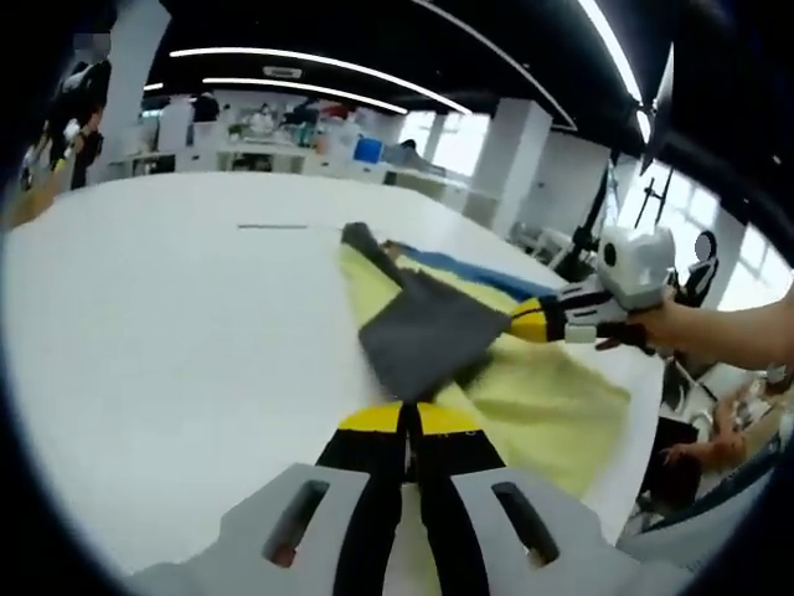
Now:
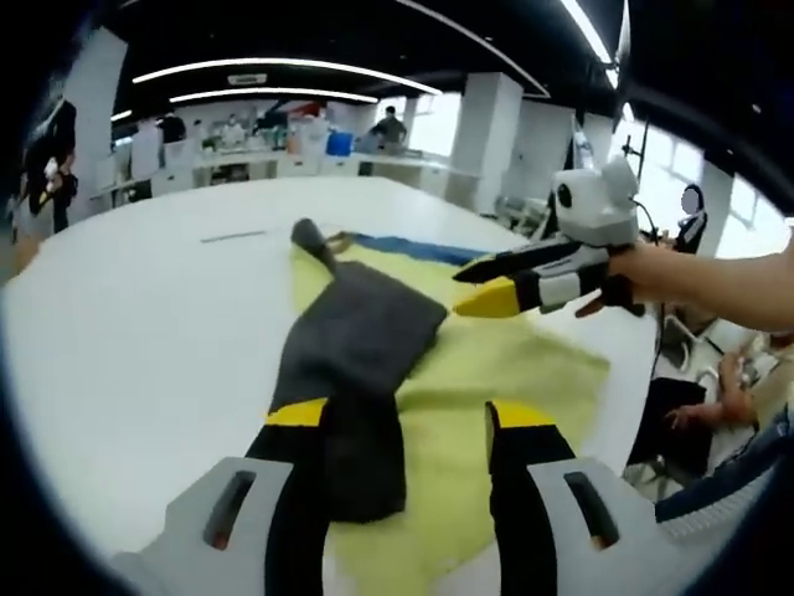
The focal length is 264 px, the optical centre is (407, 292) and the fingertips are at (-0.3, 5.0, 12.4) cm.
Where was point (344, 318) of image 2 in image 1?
[413, 326]
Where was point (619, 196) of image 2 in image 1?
[658, 266]
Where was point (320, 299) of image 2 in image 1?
[391, 305]
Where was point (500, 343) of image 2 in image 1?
[537, 365]
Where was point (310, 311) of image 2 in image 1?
[381, 315]
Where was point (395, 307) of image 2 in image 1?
[461, 322]
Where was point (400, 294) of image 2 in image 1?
[468, 311]
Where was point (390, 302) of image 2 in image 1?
[456, 317]
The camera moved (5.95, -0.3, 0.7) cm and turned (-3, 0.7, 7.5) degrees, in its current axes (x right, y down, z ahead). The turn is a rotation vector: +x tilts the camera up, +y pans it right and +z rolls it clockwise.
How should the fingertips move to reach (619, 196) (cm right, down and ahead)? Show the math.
Match in image 1: (658, 266)
Lens distortion: too large to triangulate
Depth: about 15.2 cm
Right of the camera: about 17.3 cm
Down from the camera: about -7.8 cm
From the fingertips = (right, down, depth) - fingertips = (17.3, -7.8, 15.2) - (-0.3, 5.0, 12.4) = (17.6, -12.8, 2.8) cm
Is that point where the fingertips would close? no
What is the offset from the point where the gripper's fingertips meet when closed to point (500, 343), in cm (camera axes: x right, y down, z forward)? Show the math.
Match in image 1: (537, 365)
Lens distortion: too large to triangulate
Depth: about 26.4 cm
Right of the camera: about 9.8 cm
Down from the camera: about 5.4 cm
From the fingertips = (right, down, depth) - fingertips = (9.8, 5.4, 26.4) - (-0.3, 5.0, 12.4) = (10.1, 0.4, 14.0) cm
Is that point where the fingertips would close? no
